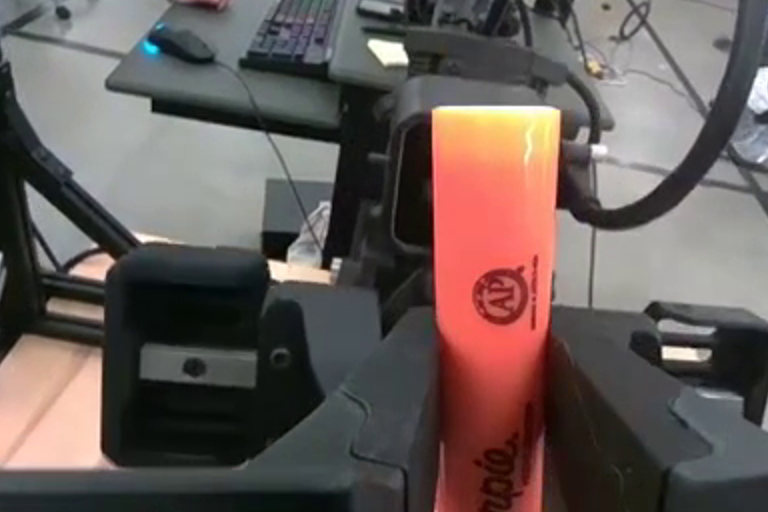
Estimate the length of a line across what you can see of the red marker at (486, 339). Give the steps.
Real size: about 1.5 cm
Edges: (440, 339), (544, 339)
Apparent size = 544 - 440 = 104 px
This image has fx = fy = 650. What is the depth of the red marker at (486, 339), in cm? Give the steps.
Depth = focal length * real size / apparent size = 650 * 1.5 / 104 = 9.4 cm
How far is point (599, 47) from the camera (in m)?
4.115
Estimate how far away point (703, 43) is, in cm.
446.7
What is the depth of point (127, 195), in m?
2.153
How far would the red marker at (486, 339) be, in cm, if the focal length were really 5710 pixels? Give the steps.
Depth = focal length * real size / apparent size = 5710 * 1.5 / 104 = 82.4 cm
